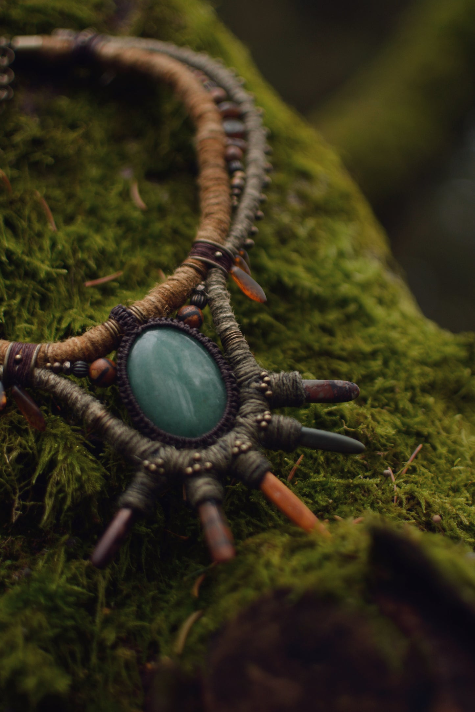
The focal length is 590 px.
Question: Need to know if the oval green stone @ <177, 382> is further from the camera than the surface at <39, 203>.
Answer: No.

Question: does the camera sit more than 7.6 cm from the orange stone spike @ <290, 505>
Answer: Yes.

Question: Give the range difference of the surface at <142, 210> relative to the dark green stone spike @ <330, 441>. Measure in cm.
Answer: Approximately 8.2 cm.

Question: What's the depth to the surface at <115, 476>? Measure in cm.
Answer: Approximately 19.8 cm.

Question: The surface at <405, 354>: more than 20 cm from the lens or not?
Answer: Yes.

